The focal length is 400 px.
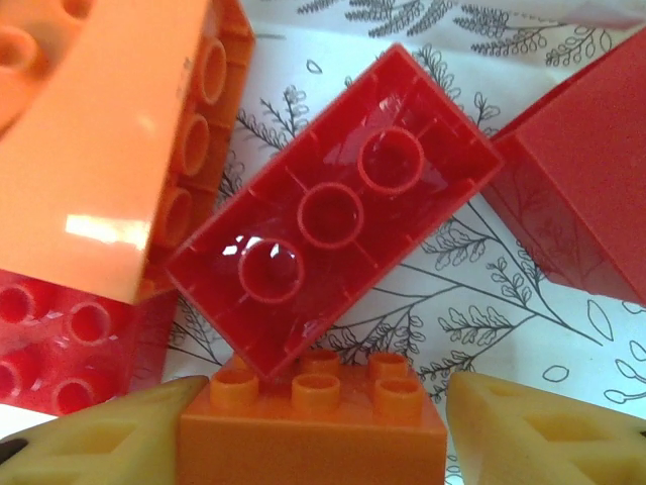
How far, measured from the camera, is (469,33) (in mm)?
97

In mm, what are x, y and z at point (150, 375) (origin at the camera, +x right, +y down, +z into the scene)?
(-43, 32, 95)

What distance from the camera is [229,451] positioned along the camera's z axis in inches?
2.71

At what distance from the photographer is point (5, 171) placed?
70 mm

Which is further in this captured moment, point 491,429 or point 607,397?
point 607,397

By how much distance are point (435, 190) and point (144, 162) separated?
0.057 m

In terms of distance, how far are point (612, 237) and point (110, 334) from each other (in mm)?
96

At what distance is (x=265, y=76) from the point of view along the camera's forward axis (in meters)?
0.099

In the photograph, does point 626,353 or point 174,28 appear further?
point 626,353

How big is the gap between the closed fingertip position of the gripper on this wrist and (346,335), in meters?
0.014

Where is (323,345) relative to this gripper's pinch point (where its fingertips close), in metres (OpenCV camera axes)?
(-0.002, -0.009, 0.007)

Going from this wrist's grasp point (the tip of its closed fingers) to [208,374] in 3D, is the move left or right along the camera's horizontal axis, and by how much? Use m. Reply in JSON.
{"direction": "left", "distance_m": 0.032}

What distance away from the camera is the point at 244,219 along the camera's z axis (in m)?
0.082

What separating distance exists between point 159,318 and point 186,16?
0.212ft

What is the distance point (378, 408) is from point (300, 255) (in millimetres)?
32

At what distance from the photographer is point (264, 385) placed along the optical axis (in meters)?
0.083

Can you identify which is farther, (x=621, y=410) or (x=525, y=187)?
(x=621, y=410)

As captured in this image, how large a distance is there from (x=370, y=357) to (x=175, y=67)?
2.84 inches

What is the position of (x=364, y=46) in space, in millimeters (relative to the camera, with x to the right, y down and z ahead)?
(10, -49, 98)

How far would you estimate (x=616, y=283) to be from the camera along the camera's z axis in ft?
0.234

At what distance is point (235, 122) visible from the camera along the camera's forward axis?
0.099m

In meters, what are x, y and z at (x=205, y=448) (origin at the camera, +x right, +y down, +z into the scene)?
(-0.021, 0.036, 0.069)

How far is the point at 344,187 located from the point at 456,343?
0.174ft

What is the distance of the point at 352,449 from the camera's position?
6.8 cm
